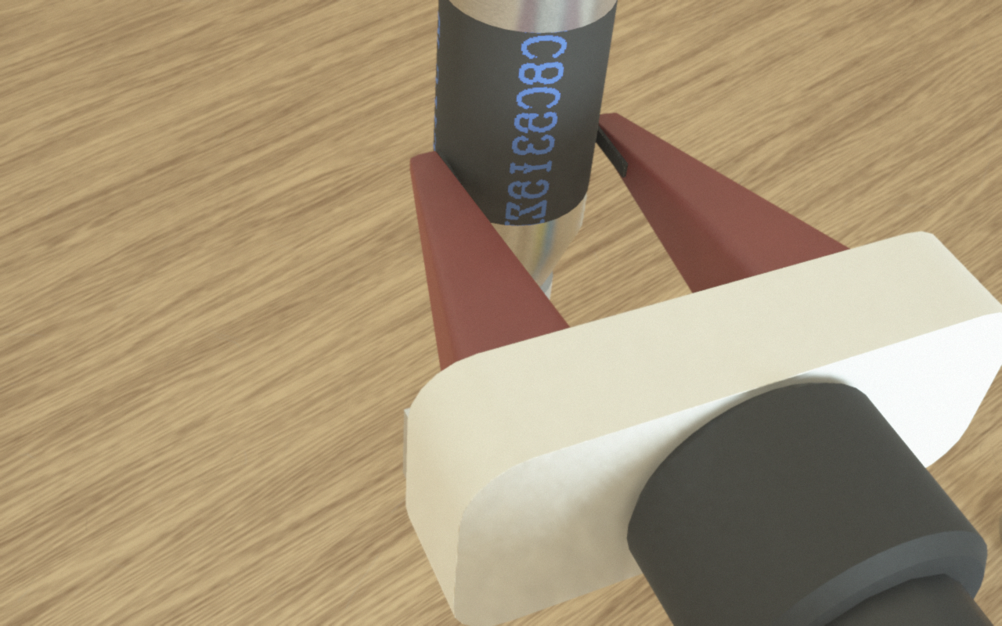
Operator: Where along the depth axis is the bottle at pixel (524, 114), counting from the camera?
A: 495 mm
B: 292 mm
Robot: B: 292 mm
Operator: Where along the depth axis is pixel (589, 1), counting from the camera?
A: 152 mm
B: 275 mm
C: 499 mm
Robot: B: 275 mm
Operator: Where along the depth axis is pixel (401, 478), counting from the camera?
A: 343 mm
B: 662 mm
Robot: B: 662 mm
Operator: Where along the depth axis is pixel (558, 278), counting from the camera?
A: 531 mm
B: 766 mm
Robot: B: 766 mm
